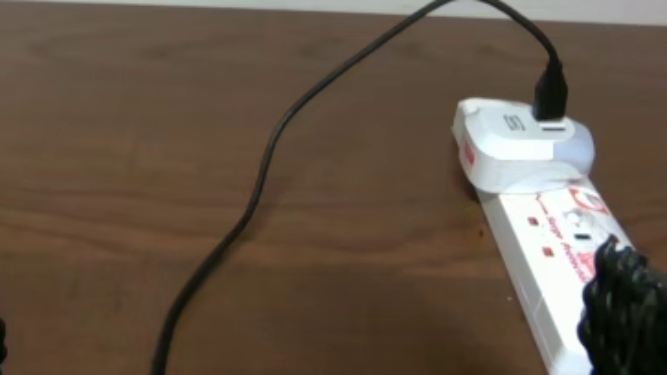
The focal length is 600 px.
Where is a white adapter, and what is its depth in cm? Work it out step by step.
Location: (528, 159)
Edges: (503, 253), (608, 210)
Size in pixels = sqrt((608 - 503)**2 + (253 - 210)**2) = 113 px
Physical size ~ 6.1 cm
Distance from the camera = focal length * physical size / size in pixels = 600 * 6.1 / 113 = 32.4 cm
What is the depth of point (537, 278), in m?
0.281
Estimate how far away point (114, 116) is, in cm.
44.3
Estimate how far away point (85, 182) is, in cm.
37.5
